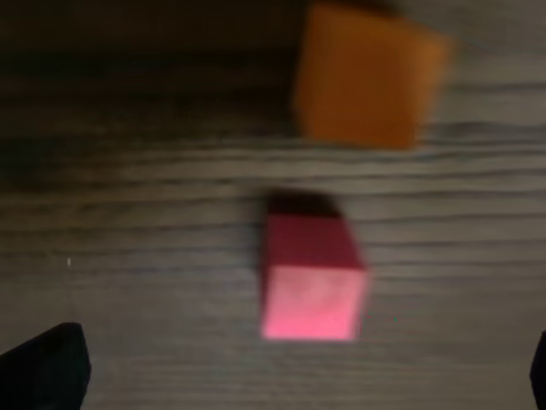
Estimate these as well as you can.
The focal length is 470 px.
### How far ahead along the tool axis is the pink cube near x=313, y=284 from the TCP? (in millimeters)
28 mm

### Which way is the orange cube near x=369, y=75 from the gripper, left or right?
right

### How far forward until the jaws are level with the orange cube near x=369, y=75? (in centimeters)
3.0 cm

